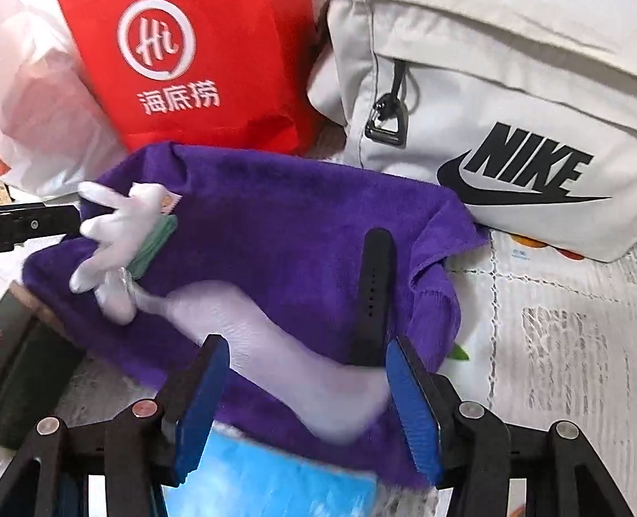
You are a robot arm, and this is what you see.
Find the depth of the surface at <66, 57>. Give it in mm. That's 310 millimeters.
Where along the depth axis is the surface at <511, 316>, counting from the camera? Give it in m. About 0.216 meters from the camera.
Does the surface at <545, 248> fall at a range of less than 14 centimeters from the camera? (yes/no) No
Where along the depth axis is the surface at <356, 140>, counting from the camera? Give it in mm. Depth: 264 millimeters.
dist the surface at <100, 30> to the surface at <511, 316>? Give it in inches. About 17.2 inches, straight-line.
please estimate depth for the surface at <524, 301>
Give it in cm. 22.1 centimeters or so.
